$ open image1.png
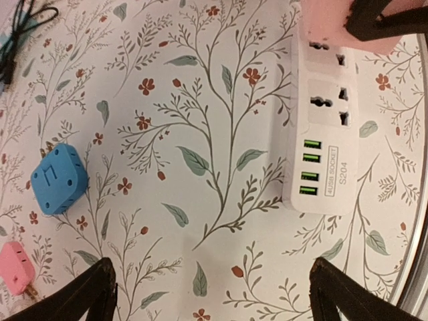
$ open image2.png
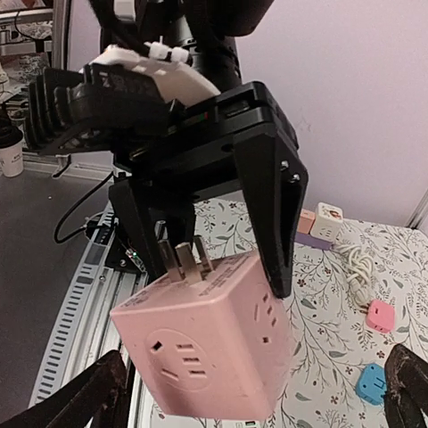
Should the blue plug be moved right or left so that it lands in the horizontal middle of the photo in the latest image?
left

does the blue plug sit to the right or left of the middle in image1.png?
left

